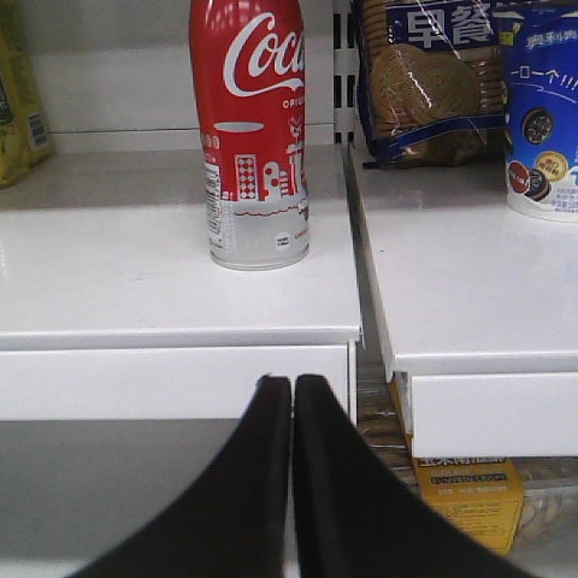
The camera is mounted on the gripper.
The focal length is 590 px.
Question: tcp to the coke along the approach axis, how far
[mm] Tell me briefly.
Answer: 162 mm or so.

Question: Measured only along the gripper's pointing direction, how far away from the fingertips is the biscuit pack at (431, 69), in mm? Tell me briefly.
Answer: 334 mm forward.

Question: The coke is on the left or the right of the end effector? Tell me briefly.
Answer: Left for the coke.

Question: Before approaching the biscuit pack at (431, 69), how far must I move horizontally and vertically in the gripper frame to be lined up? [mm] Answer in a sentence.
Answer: Move the gripper 100 mm right and 52 mm up.

